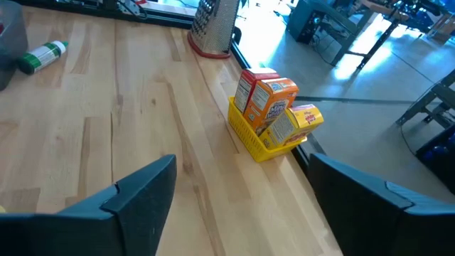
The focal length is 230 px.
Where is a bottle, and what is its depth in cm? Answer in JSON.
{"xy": [38, 57], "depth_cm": 44.2}
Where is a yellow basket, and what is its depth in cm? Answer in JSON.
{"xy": [261, 153], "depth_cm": 43.8}
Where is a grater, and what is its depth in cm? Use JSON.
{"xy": [212, 28], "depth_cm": 63.8}
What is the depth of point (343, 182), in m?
0.081
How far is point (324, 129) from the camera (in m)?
2.106
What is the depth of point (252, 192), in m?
0.411
